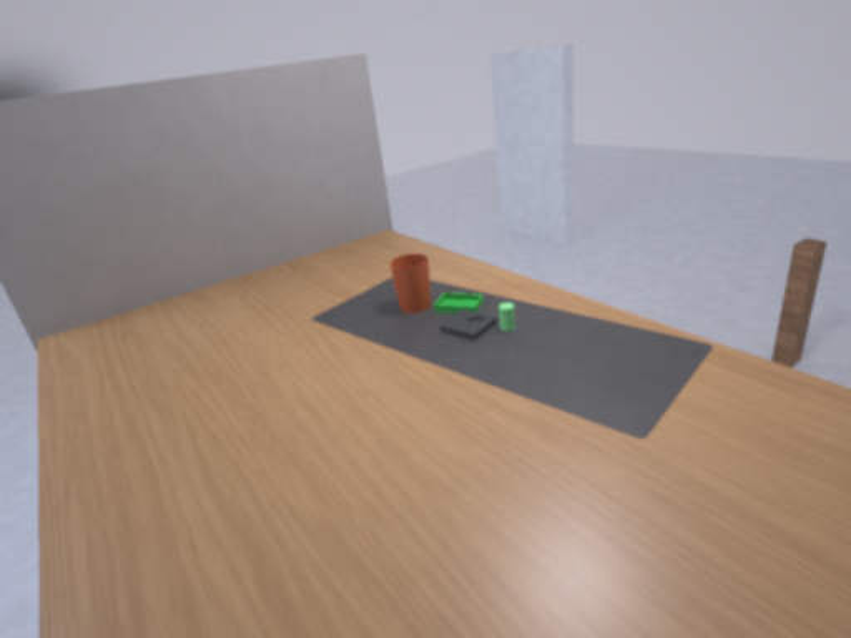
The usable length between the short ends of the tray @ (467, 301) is 0.079 m.
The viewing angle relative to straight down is 64°.
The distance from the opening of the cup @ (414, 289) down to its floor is 0.099 m.
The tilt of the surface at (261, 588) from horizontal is 0°.
